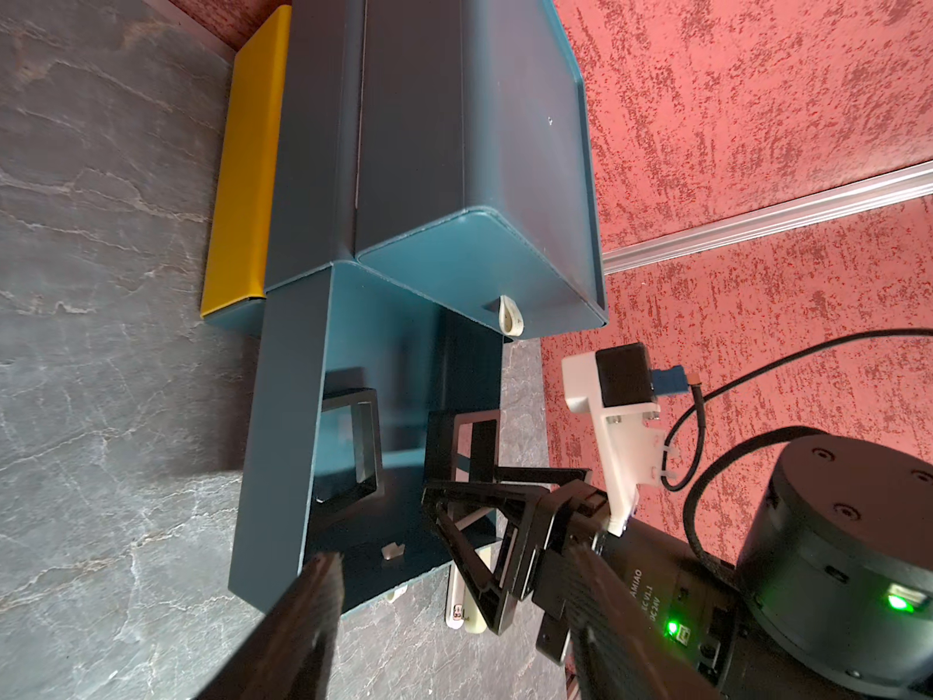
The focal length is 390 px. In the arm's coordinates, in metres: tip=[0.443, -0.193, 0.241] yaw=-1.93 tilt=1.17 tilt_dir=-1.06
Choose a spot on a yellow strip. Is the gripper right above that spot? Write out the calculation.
Yellow strip: at (246, 178)
Where the gripper would land: (106, 521)
Gap right in the image ≈ 0.014 m
Gap up in the image ≈ 0.194 m
Image right, in the arm's axes = (cos(yaw), sin(yaw)) = (cos(-1.93), sin(-1.93)) = (-0.352, -0.936)
Image up, in the arm's axes = (-sin(yaw), cos(yaw)) = (0.936, -0.352)
Move = gap right × image right + gap up × image up = 0.014 × (-0.352, -0.936) + 0.194 × (0.936, -0.352) = (0.177, -0.081) m
New position = tip + move = (0.443, -0.193) + (0.177, -0.081) = (0.620, -0.274) m
Length of the move = √(0.177² + (-0.081)²) = 0.195 m
Lined up (within 0.02 m)? 0.195 ≥ 0.02, so no
